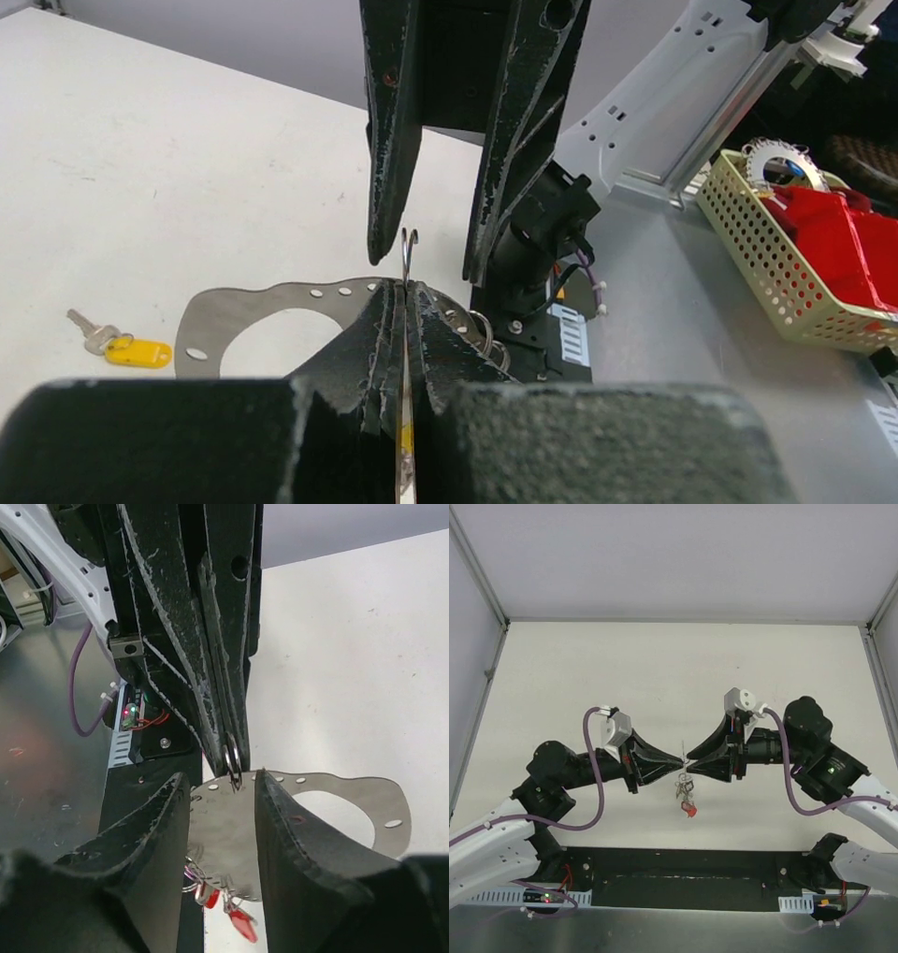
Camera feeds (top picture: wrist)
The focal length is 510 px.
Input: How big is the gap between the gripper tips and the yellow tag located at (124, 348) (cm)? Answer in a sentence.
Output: The yellow tag located at (124, 348) is located 34.0 centimeters from the end effector's fingertips.
